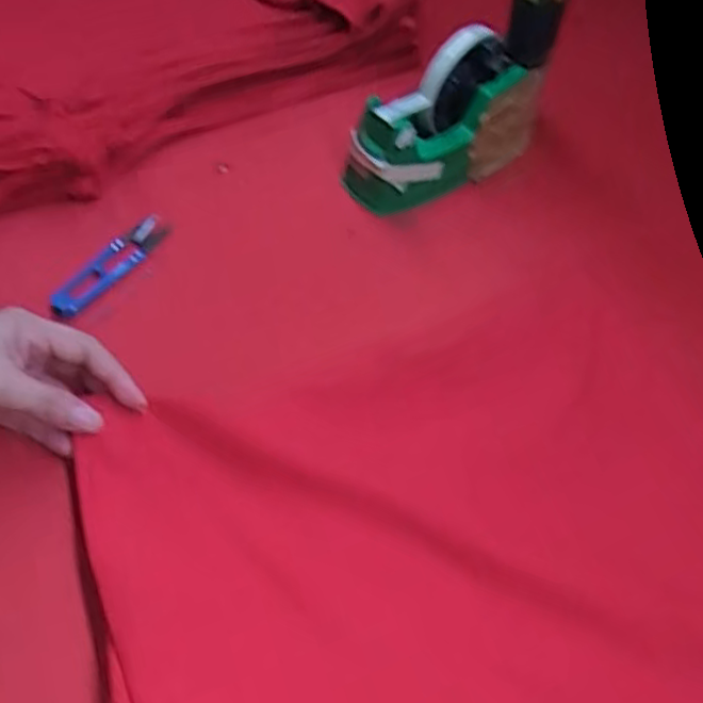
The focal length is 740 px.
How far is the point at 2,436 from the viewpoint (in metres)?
0.407

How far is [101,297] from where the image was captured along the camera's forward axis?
47.3cm

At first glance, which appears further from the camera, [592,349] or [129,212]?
[129,212]

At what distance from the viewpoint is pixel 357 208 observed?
1.781 ft

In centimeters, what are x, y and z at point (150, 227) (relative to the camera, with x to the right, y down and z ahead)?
(-14.0, -8.6, 51.2)

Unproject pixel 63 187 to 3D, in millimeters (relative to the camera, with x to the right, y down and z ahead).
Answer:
(-198, -113, 506)

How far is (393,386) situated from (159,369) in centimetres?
14.1

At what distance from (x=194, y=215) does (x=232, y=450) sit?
0.193 metres

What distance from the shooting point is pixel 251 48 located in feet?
1.958

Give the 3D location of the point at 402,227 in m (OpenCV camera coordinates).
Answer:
(0.037, -0.091, 0.541)

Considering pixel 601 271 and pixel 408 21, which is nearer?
pixel 601 271

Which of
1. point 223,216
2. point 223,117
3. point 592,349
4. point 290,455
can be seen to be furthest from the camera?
point 223,117

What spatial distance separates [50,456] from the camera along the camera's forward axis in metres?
0.407

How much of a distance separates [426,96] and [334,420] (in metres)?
0.250

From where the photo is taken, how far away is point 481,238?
0.528 m

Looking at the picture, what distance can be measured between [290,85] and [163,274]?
8.63 inches

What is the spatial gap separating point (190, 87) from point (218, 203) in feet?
0.362

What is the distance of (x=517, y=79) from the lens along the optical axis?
541mm

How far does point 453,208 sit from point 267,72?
19.4cm

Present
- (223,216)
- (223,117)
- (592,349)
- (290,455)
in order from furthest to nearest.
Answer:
1. (223,117)
2. (223,216)
3. (592,349)
4. (290,455)

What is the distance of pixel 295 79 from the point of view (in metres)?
0.610

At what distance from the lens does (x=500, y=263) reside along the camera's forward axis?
0.512 meters
